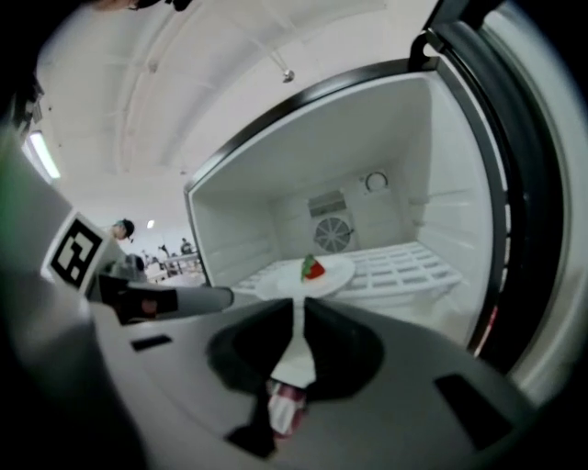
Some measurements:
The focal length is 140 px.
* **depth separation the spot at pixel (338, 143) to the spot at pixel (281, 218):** 213 millimeters
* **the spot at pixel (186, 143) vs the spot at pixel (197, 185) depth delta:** 2163 millimeters
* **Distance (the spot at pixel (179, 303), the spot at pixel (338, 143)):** 250 millimeters
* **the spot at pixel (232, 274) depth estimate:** 261 millimeters
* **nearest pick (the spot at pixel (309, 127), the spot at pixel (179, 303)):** the spot at pixel (179, 303)
